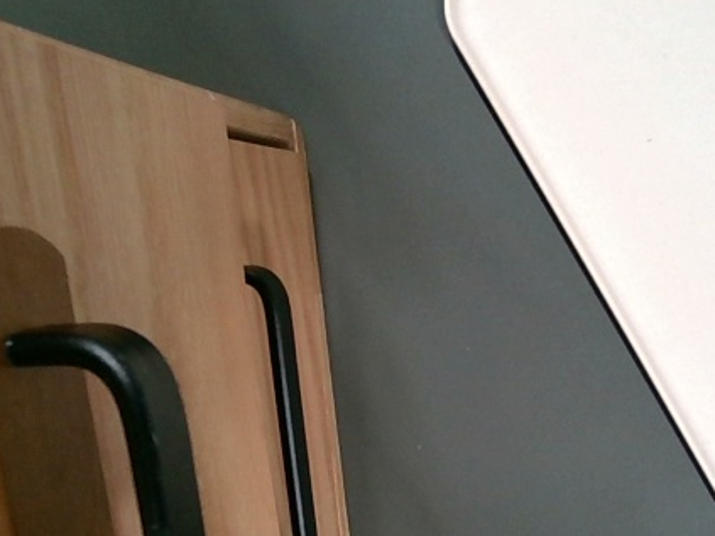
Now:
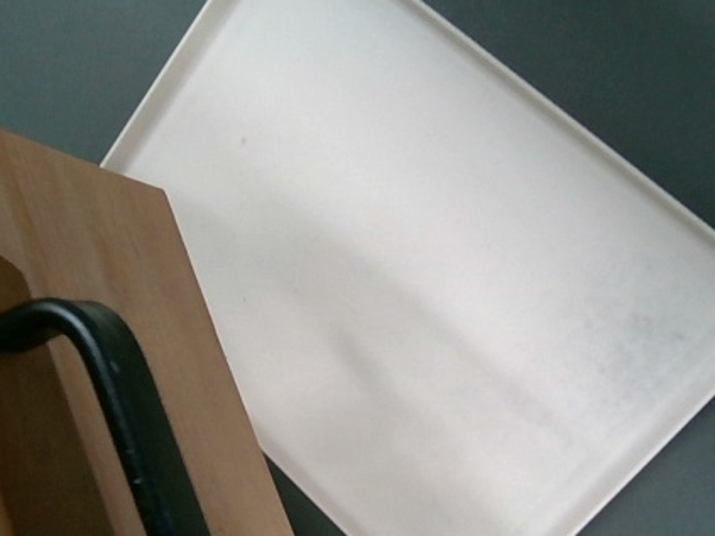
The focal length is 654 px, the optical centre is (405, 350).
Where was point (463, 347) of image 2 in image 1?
out of view
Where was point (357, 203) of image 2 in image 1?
out of view
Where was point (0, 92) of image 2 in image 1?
out of view
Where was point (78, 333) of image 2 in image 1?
moved
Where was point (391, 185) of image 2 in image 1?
out of view
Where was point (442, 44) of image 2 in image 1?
out of view
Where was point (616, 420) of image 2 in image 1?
out of view
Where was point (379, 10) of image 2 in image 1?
out of view
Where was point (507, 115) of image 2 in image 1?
out of view
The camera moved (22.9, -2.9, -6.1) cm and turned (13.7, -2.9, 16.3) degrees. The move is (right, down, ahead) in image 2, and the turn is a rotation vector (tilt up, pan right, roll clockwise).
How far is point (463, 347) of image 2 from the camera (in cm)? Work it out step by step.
Match in image 1: out of view, so can't triangulate
Depth: about 38.4 cm
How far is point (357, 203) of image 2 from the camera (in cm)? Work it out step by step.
Match in image 1: out of view, so can't triangulate
Depth: about 39.8 cm
